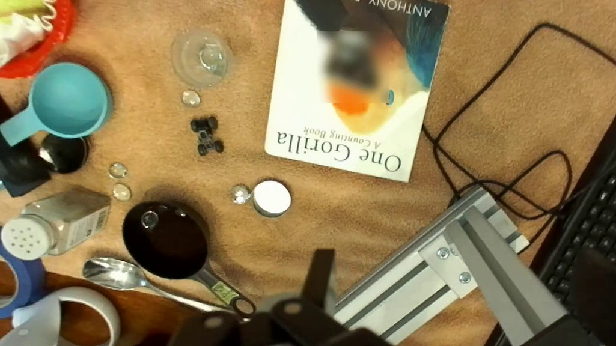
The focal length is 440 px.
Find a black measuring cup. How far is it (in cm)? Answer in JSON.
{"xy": [166, 243], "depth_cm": 50.8}
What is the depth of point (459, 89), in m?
0.475
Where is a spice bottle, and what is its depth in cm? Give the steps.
Position in the image: (77, 222)
Endpoints: (47, 197), (67, 251)
Size in pixels = √((67 - 47)² + (251 - 197)²) = 58 px
True size ≈ 5.5 cm
Depth = focal length · true size / size in pixels = 440 · 5.5 / 58 = 41.7 cm
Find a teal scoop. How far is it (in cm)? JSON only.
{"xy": [71, 99], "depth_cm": 45.4}
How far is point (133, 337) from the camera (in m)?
0.559
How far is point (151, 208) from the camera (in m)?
0.484
